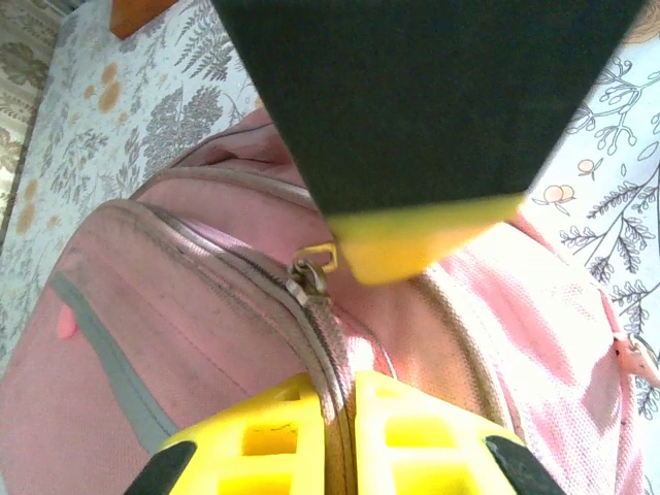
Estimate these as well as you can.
> Please tell me the depth of pixel [574, 199] as seen from the camera. (Unit: cm) Number only.
20
> Verify: pixel [61, 108] has smaller depth from the camera than pixel [376, 289].
Nope
> Seen from the camera, which is farther off, pixel [508, 338] or pixel [363, 160]?
pixel [508, 338]
> Estimate the camera's range to pixel [306, 282]. (Unit: cm) Number only.
10
> Say the depth of pixel [290, 396]. (Unit: cm) Number only.
8
